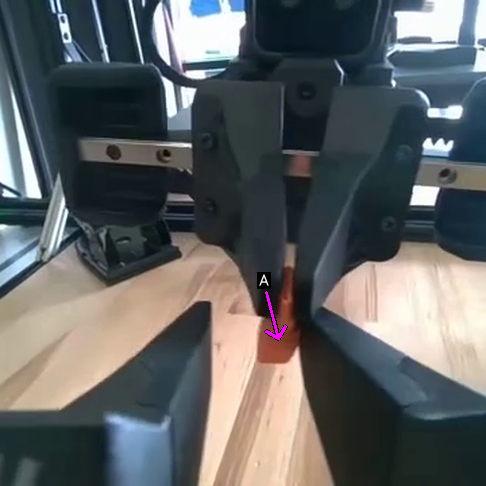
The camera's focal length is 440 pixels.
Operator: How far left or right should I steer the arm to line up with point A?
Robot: right: 4mm
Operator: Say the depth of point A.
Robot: 105mm
